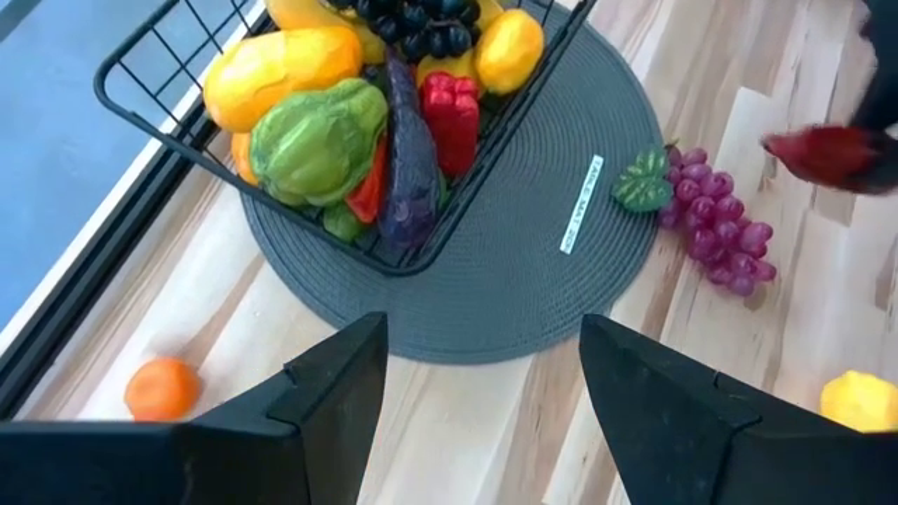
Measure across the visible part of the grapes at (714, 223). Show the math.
Actual span: about 11.2 cm
Edge pixels: (670, 170), (763, 281)
Span in pixels = sqrt((763 - 670)^2 + (281 - 170)^2) = 145 px
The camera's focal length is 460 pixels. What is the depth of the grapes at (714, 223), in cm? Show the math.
Distance from the camera = focal length * actual span / span in pixels = 460 * 11.2 / 145 = 35.5 cm
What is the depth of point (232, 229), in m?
0.362
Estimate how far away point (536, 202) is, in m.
0.388
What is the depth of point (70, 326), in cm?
32.7
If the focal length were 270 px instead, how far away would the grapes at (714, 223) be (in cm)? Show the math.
Distance from the camera = focal length * actual span / span in pixels = 270 * 11.2 / 145 = 20.9 cm
